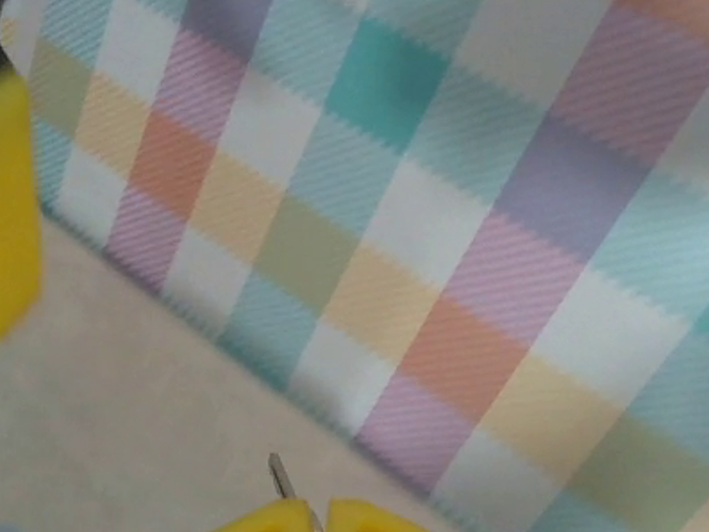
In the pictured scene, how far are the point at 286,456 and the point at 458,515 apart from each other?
0.580 feet

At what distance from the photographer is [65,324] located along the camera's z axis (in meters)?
0.62

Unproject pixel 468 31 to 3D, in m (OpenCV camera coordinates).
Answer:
(0.090, -0.187, 0.569)

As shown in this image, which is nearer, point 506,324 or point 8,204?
point 8,204

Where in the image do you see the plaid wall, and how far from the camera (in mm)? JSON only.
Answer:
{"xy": [549, 115], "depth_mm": 558}

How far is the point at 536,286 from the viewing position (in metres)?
0.59

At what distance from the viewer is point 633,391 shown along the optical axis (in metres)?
0.57

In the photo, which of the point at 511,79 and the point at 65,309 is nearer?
the point at 511,79

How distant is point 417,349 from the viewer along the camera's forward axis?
0.64m

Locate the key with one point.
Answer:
[279,475]

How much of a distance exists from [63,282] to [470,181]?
0.40 m

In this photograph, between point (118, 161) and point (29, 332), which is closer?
point (29, 332)

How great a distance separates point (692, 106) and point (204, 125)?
427 mm

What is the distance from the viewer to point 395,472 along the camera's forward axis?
0.68 metres

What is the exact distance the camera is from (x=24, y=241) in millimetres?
109

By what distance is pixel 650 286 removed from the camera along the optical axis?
55.2 centimetres

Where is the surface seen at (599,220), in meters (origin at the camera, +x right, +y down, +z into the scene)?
(0.189, -0.035, 0.558)

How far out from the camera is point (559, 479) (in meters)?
0.61

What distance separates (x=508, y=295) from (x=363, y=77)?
0.22 metres
